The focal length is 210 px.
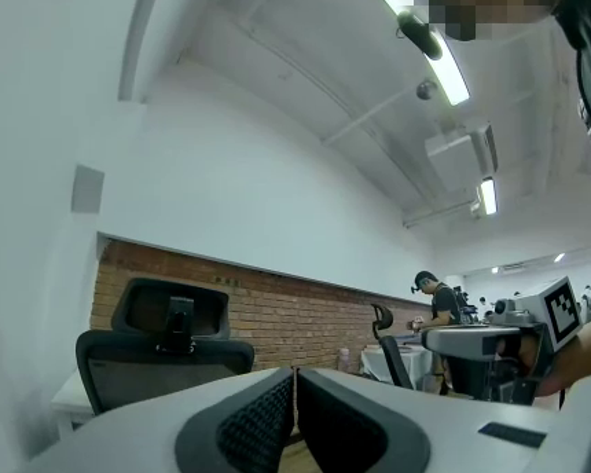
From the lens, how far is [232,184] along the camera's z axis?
1.48m

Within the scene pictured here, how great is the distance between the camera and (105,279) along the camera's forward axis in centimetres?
88.5

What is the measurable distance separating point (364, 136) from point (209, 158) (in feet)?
6.18

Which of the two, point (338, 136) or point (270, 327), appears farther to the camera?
point (338, 136)

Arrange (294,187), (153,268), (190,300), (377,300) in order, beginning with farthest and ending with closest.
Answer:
(377,300) → (294,187) → (153,268) → (190,300)

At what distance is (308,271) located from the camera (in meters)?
1.74

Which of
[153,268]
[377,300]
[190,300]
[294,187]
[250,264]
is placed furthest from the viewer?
[377,300]

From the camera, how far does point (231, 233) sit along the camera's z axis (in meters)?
1.37

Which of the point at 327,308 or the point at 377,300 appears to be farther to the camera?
the point at 377,300

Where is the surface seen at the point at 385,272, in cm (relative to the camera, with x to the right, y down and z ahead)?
(122.9, 47.6, 265.7)

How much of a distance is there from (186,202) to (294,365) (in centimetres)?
146.5

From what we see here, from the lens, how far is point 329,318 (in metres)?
1.89

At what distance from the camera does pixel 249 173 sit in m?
1.61

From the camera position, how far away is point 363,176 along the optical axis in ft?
9.68

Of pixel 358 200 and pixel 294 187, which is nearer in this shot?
pixel 294 187

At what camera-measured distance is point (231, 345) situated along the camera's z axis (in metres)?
0.55

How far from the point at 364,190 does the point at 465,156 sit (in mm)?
1347

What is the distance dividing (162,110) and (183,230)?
920 mm

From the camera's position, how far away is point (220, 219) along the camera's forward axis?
134.4cm

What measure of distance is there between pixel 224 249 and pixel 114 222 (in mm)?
666

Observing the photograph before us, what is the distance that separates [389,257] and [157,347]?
298.3cm

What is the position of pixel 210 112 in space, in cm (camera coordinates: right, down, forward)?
(-67.3, -102.5, 152.1)

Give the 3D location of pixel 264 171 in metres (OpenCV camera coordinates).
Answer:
(-0.257, -0.553, 1.721)
